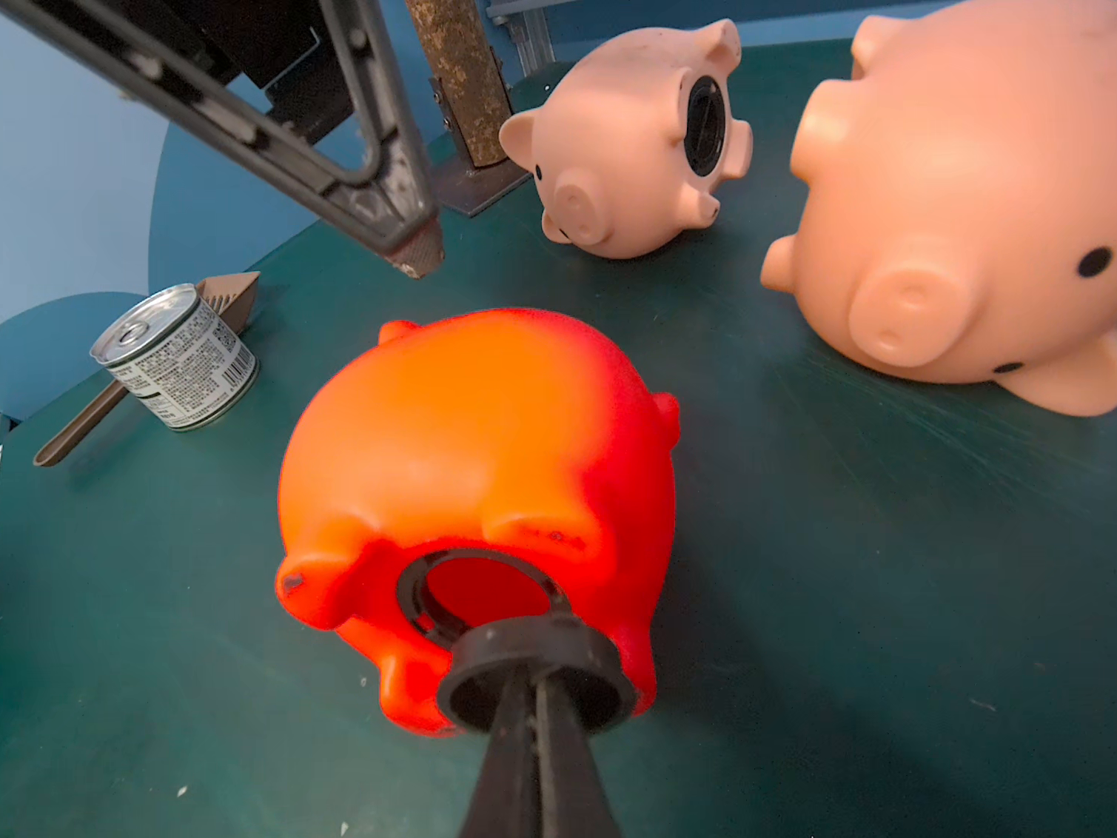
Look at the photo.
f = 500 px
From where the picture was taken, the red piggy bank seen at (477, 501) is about 9.2 cm away.
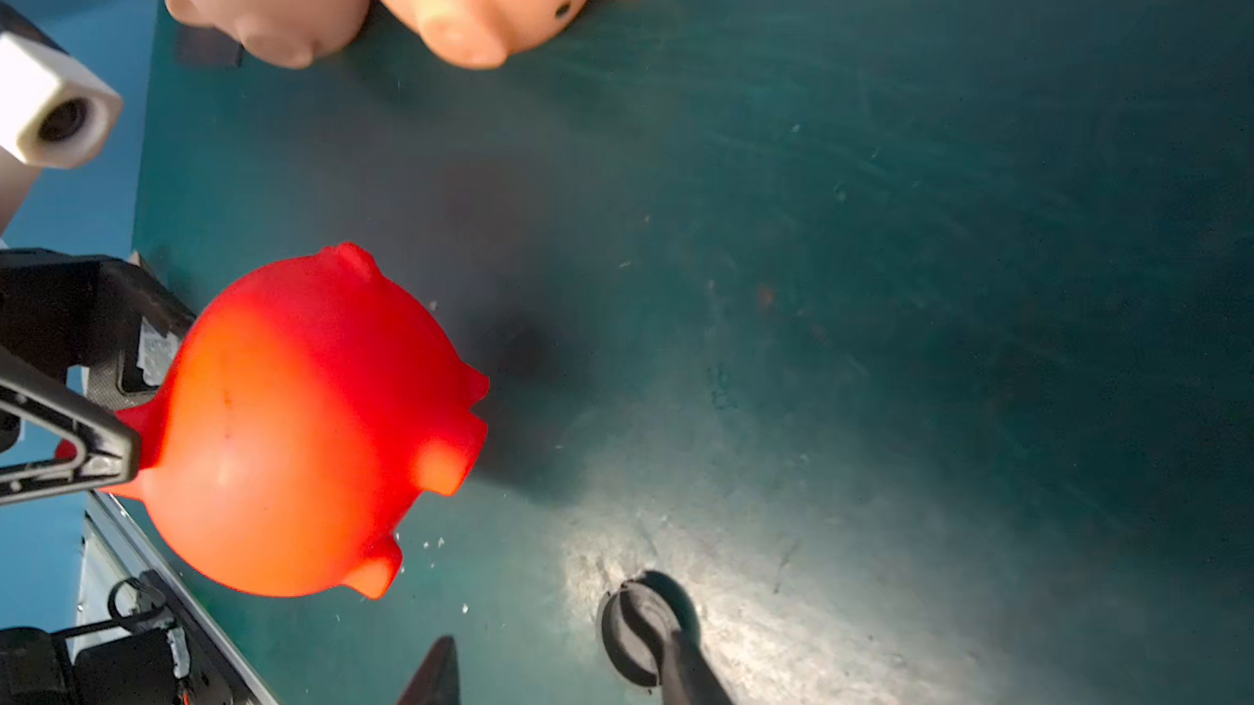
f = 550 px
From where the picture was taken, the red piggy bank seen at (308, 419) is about 15.9 cm away.
